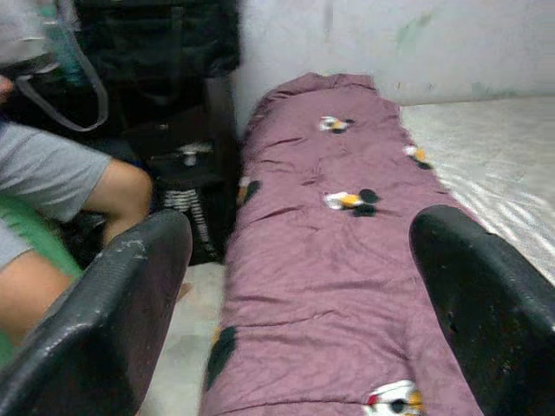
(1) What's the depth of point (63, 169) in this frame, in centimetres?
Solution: 79.7 cm
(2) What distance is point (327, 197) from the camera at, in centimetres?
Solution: 82.6 cm
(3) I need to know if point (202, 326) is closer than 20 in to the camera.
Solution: no
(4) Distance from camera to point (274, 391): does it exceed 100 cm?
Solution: no
